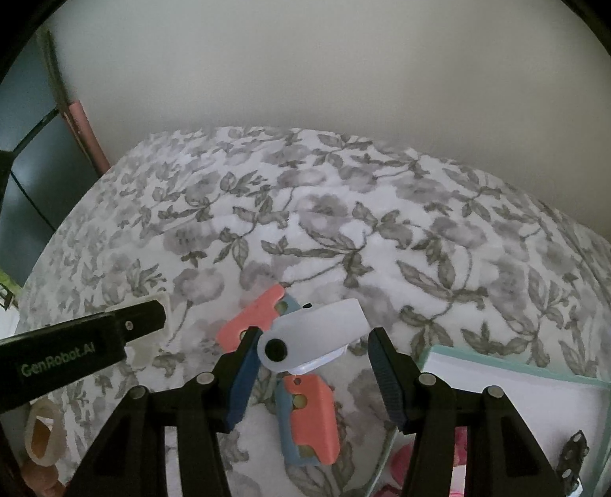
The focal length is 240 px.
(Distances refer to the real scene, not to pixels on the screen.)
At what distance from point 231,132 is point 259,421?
0.511 metres

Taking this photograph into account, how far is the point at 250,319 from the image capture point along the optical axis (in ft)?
0.616

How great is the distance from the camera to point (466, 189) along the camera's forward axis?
27.4 centimetres

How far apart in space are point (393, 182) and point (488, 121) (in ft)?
0.711

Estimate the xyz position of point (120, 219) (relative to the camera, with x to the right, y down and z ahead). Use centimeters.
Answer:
(-33.9, -6.0, 35.1)

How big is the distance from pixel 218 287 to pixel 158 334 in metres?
0.099

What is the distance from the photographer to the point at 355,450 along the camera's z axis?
130mm

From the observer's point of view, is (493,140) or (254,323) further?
(493,140)

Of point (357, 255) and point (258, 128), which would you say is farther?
point (258, 128)

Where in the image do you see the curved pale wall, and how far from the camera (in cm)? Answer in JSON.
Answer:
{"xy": [349, 88], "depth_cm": 35.2}

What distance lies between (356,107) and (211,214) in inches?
11.88

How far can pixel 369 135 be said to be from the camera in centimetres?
39.8

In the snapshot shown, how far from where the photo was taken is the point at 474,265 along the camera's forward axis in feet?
0.654

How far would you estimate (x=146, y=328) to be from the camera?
0.115 m

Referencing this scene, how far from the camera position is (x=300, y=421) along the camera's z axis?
13.5 centimetres

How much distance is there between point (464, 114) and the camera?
28.5 cm

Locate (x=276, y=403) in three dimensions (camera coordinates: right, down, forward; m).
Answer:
(-0.022, 0.111, 0.150)

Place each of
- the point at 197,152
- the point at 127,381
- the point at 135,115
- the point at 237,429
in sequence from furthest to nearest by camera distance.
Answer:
the point at 135,115 → the point at 197,152 → the point at 127,381 → the point at 237,429
